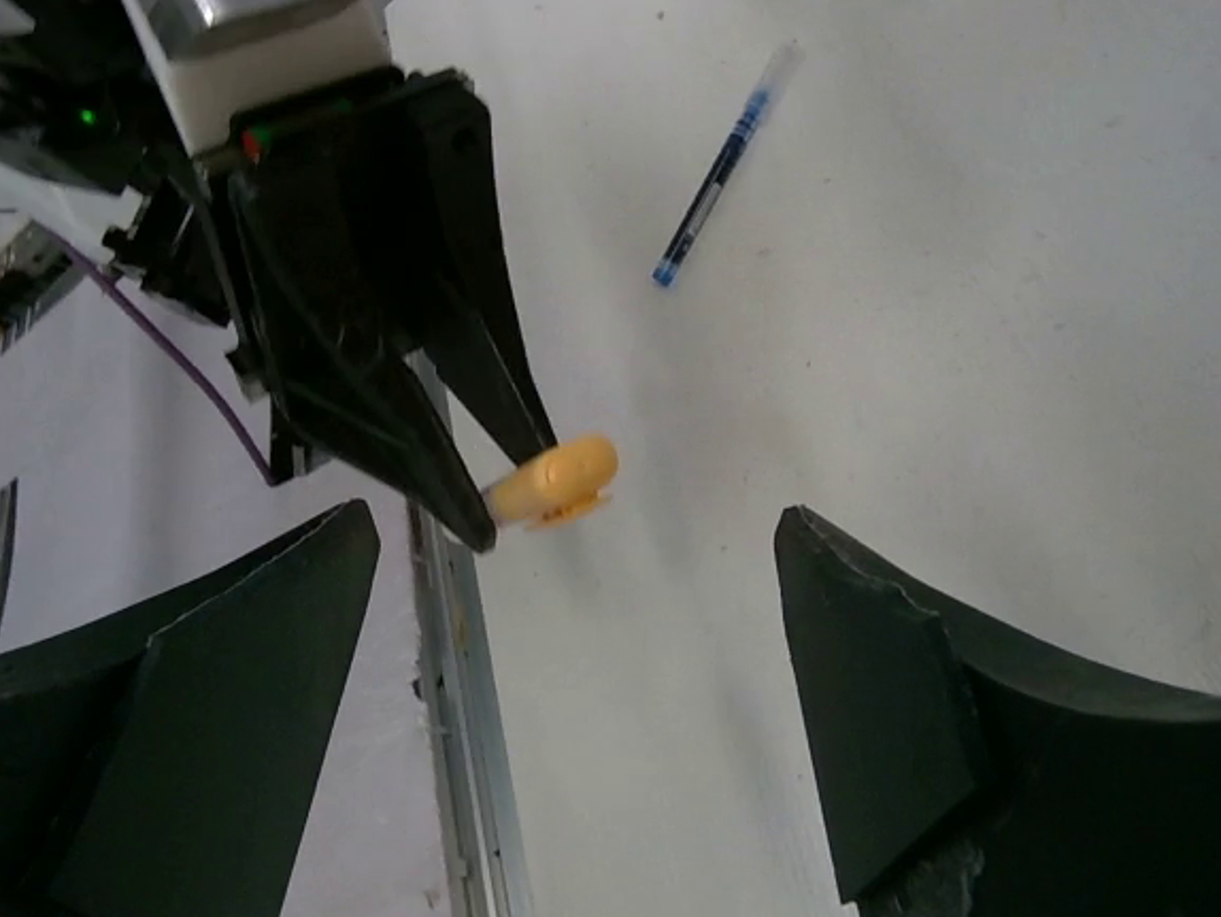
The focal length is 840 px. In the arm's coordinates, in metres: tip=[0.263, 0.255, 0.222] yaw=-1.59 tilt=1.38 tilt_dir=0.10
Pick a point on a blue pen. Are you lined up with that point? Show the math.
Blue pen: at (773, 77)
Where the gripper would land if lowered straight down: (882, 684)
Offset right in the picture: about -0.011 m
Offset up in the picture: about 0.308 m
Picture right, in the arm's axes = (cos(yaw), sin(yaw)) = (cos(-1.59), sin(-1.59)) = (-0.019, -1.000)
Picture up, in the arm's axes = (-sin(yaw), cos(yaw)) = (1.000, -0.019)
Move = offset right * picture right + offset up * picture up = -0.011 * (-0.019, -1.000) + 0.308 * (1.000, -0.019) = (0.308, 0.005) m
Target = tip + move = (0.263, 0.255) + (0.308, 0.005) = (0.571, 0.260) m
Length of the move = sqrt(0.308^2 + 0.005^2) = 0.308 m
Lined up (within 0.02 m)? 0.308 >= 0.02, so no
